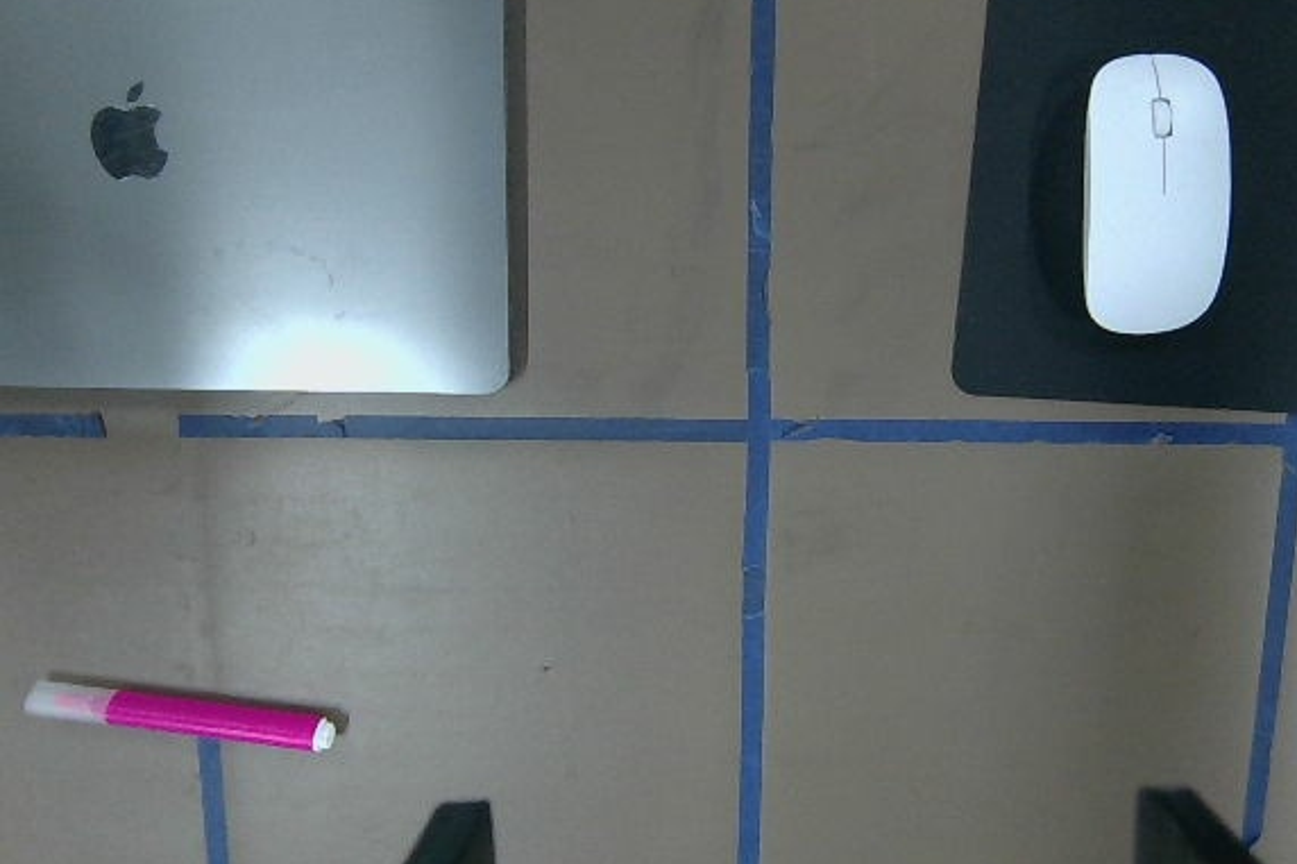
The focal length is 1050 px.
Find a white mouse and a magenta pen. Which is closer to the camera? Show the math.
White mouse: at (1157, 132), depth ≈ 41.7 cm
Magenta pen: at (123, 708), depth ≈ 46.2 cm
Comparison: 41.7 < 46.2
Closer to the camera: white mouse
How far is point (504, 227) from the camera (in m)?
0.44
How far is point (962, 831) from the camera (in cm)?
49.4
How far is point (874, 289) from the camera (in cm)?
44.9
